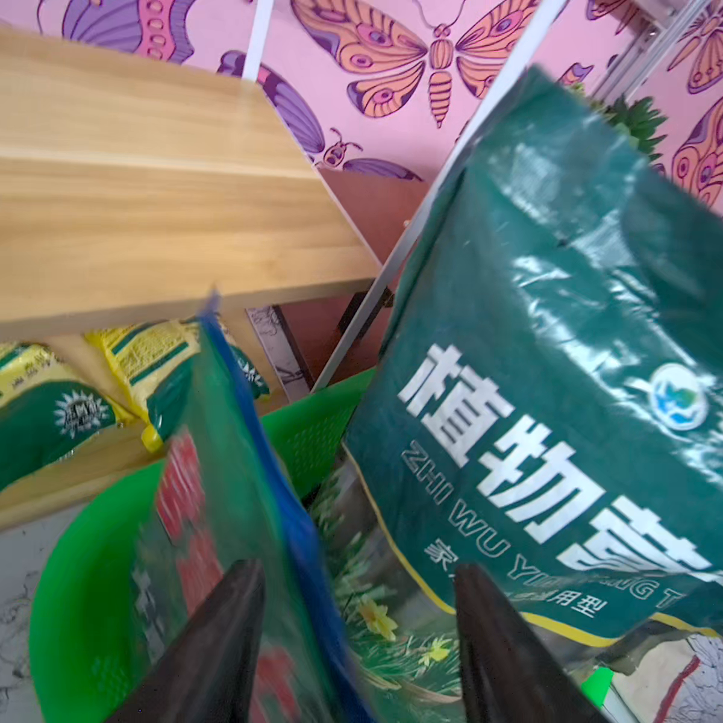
1. Which image half, left or right, should the arm drop a lid in so it is on the other side from the shelf plank located at [38, 187]? Answer in JSON.
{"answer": "right"}
2. Say the green basket located at [83, 623] is blown rightward. Does it drift toward the edge or the middle of the image? Answer in JSON.
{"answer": "the middle"}
